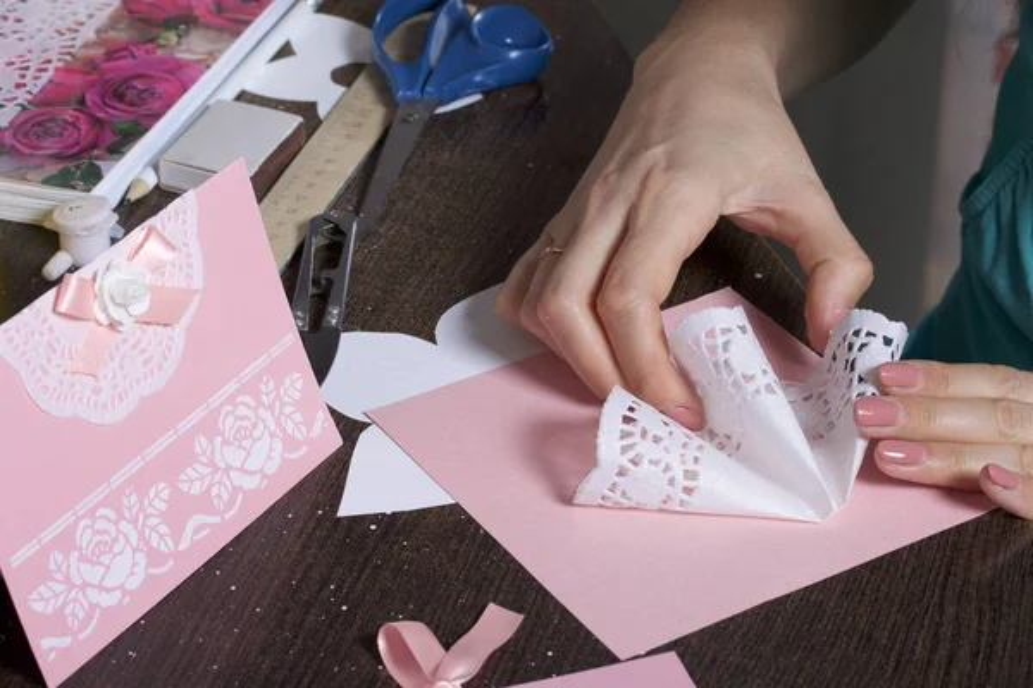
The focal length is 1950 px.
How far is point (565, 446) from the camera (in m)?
0.677
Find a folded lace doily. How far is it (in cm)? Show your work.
Location: (746, 425)
Endpoints: (574, 497), (901, 350)
Apparent size = sqrt((901 - 574)**2 + (497 - 350)**2) = 359 px
Physical size ~ 12.0 cm
Distance = focal length * physical size / apparent size = 1950 * 12.0 / 359 = 65.2 cm
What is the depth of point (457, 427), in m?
0.684
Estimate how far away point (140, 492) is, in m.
0.608
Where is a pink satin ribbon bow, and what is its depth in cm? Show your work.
Location: (154, 315)
Endpoints: (69, 367), (174, 257)
Apparent size = sqrt((174 - 69)**2 + (367 - 257)**2) = 152 px
Physical size ~ 4.6 cm
Distance = focal length * physical size / apparent size = 1950 * 4.6 / 152 = 59.0 cm
